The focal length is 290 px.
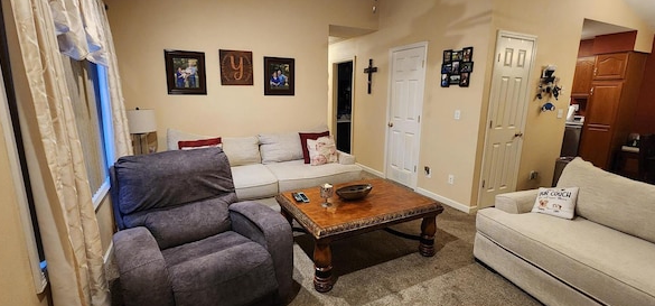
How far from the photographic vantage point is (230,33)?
3470mm

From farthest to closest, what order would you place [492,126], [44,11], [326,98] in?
[326,98], [492,126], [44,11]

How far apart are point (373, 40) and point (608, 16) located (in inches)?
118

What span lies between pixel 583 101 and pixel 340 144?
4.65 m

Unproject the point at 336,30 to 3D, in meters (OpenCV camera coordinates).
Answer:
(0.13, -1.85, 4.34)

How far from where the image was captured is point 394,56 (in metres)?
4.11

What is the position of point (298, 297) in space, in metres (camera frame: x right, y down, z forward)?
(-0.19, 0.96, 1.93)

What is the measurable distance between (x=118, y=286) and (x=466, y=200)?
10.9 ft

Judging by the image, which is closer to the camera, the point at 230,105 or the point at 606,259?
the point at 606,259

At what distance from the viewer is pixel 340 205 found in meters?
2.24

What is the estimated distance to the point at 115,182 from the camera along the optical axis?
6.07 feet

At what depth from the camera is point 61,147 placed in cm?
128

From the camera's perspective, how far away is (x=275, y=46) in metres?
3.74

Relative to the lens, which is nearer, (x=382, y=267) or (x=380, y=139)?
(x=382, y=267)

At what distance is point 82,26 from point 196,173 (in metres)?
1.12

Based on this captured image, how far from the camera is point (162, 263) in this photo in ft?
4.66

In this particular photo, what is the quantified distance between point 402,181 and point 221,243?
299 cm

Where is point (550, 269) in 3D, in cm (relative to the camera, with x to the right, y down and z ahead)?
(137, 72, 181)

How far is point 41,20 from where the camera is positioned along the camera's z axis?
3.93ft

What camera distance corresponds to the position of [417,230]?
9.37 feet

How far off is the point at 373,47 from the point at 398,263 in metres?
3.33

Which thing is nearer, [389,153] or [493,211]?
[493,211]

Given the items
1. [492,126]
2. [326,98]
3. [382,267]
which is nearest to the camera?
[382,267]
